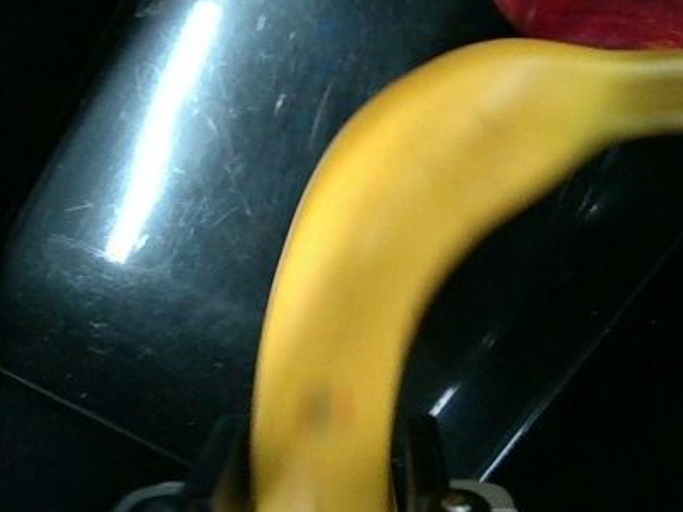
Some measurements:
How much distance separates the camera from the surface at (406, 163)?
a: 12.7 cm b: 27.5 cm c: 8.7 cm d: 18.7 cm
a
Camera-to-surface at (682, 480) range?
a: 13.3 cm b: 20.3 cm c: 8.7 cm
b
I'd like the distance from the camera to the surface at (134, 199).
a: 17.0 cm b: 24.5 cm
b
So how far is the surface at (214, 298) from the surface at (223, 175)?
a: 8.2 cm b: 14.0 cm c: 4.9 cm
c
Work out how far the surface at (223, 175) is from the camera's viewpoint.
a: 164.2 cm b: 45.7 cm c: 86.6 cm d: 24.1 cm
d
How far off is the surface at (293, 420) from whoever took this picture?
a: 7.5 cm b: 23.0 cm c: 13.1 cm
c
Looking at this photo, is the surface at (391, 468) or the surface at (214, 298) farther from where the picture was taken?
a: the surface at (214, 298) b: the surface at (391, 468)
a
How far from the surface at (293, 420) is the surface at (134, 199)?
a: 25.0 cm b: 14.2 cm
b
